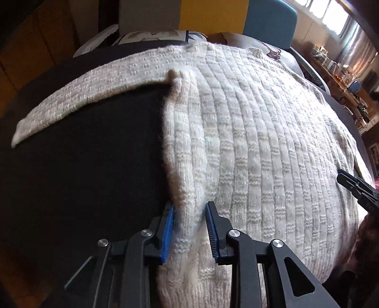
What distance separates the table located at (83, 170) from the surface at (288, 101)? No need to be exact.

Looks like 13 inches.

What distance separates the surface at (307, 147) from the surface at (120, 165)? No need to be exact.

Looks like 9 inches.

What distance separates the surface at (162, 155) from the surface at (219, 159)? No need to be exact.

Looks like 2 inches.

